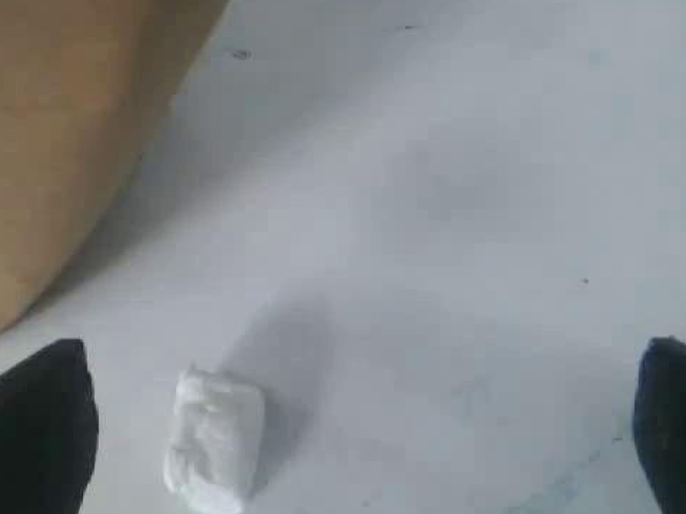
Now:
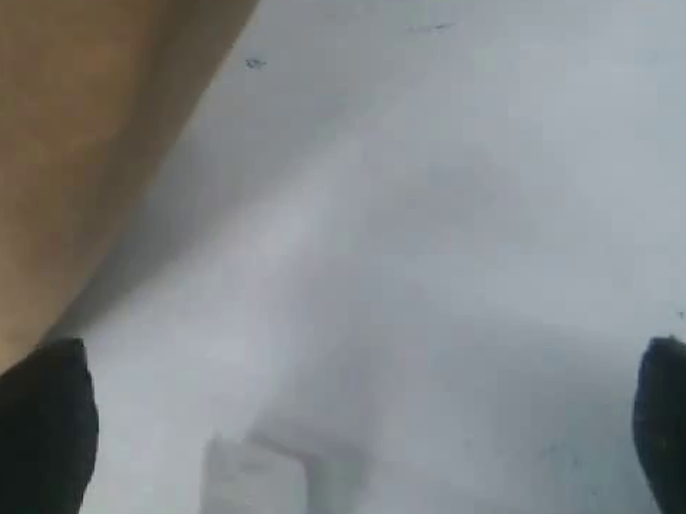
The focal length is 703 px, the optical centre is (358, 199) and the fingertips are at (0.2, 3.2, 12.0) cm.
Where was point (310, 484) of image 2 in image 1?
[267, 409]
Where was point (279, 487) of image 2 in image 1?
[240, 404]
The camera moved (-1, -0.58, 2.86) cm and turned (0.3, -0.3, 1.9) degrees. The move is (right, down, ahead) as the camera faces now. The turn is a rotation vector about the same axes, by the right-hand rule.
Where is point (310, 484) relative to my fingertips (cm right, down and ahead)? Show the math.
Match in image 1: (267, 409)
Lens distortion: small
With the camera's turn undone = (267, 409) rotated by (-0.3, 0.3, -1.9) degrees = (278, 416)
Parallax in y = 416 - 484 = -68 px
Pixels from centre = 416 - 199 = 217 px
Depth = (focal length * move down - pixels from centre * move ahead) / parallax = (703 * (-0.58) - 217 * 2.86) / (-68) = (-407.74 - 620.62) / (-68) = -1028.36 / (-68) = 15.1 cm
Right of the camera = (x - centre x) * depth / focal length = (310 - 358) * 15.1 / 703 = -1.0 cm
Down from the camera = (y - centre y) * depth / focal length = (484 - 199) * 15.1 / 703 = 6.1 cm
Offset = (right, down, depth) - fingertips = (-1.0, 6.1, 15.1) - (0.2, 3.2, 12.0) = (-1.2, 2.9, 3.1) cm
Between the fingers? no
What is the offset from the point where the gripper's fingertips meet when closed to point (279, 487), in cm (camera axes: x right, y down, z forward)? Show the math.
Match in image 1: (240, 404)
Lens distortion: small
With the camera's turn undone = (240, 404) rotated by (-0.3, 0.3, -1.9) degrees = (251, 412)
Parallax in y = 412 - 487 = -75 px
Pixels from centre = 412 - 199 = 213 px
Depth = (focal length * move down - pixels from centre * move ahead) / parallax = (703 * (-0.58) - 213 * 2.86) / (-75) = (-407.74 - 609.18) / (-75) = -1016.92 / (-75) = 13.6 cm
Right of the camera = (x - centre x) * depth / focal length = (279 - 358) * 13.6 / 703 = -1.5 cm
Down from the camera = (y - centre y) * depth / focal length = (487 - 199) * 13.6 / 703 = 5.6 cm
Offset = (right, down, depth) - fingertips = (-1.5, 5.6, 13.6) - (0.2, 3.2, 12.0) = (-1.7, 2.4, 1.6) cm
Between the fingers? no
